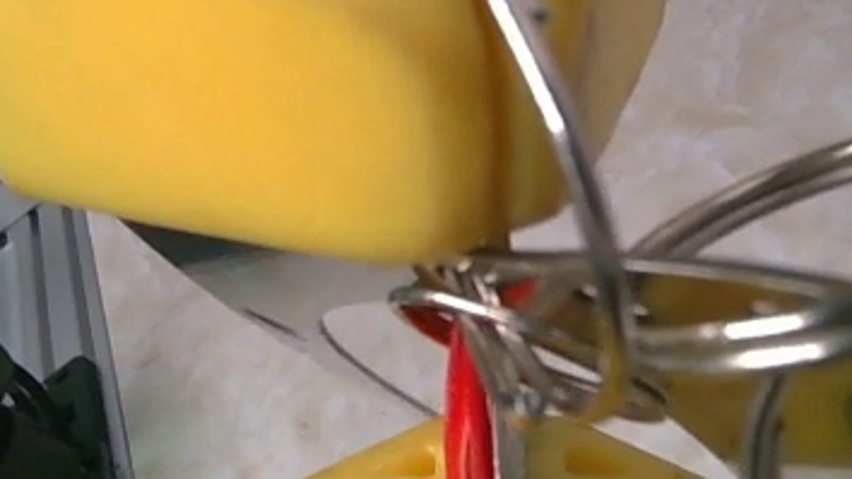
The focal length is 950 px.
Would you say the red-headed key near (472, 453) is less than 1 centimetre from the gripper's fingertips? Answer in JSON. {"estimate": false}
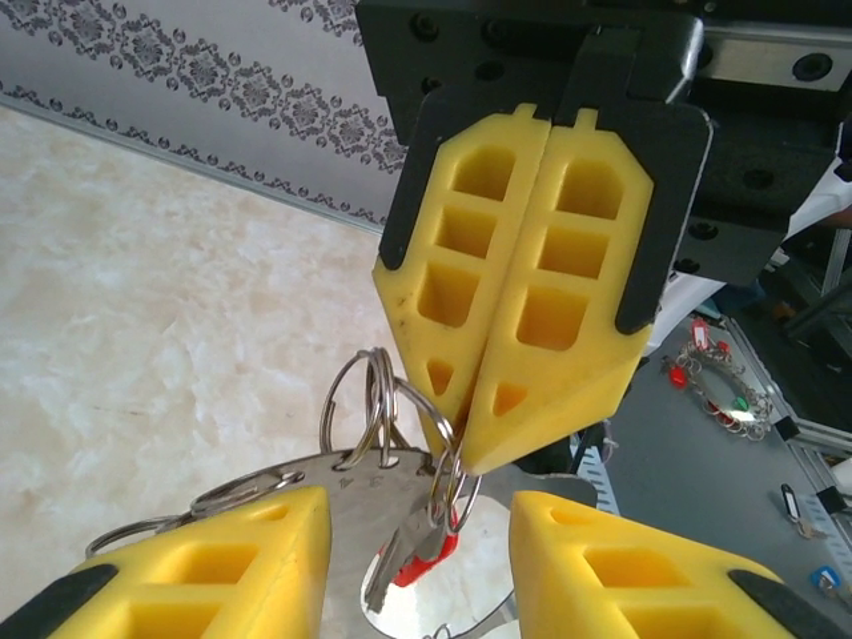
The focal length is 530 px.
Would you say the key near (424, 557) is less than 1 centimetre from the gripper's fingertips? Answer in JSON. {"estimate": false}
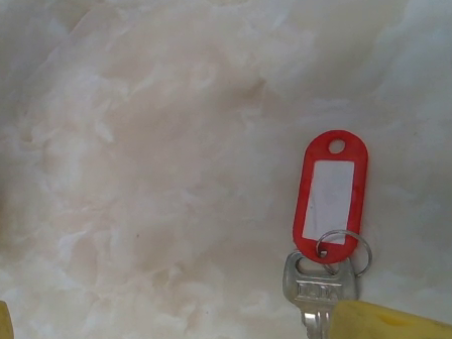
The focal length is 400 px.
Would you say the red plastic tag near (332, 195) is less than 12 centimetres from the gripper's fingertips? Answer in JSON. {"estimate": true}
